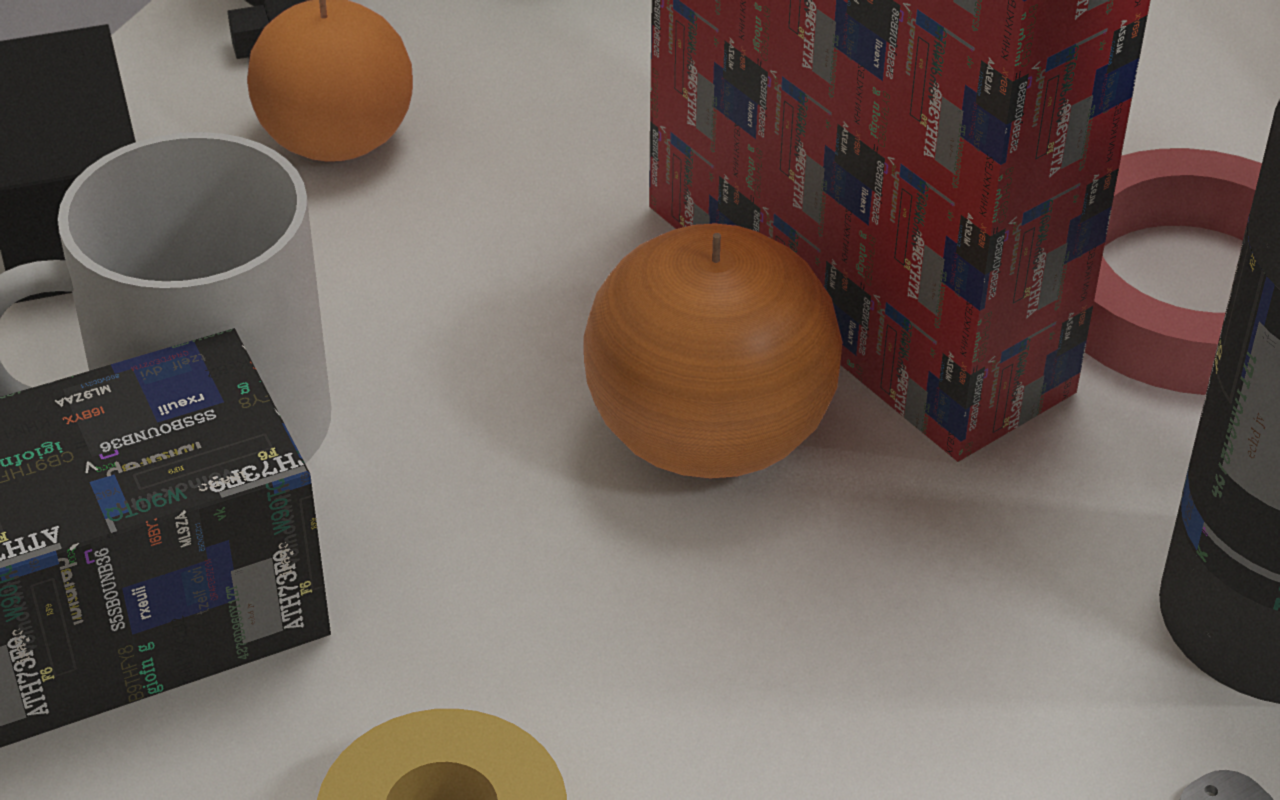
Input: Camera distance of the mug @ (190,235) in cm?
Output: about 78.7 cm
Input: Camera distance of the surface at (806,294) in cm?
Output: about 74.3 cm
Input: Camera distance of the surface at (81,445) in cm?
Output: about 68.5 cm
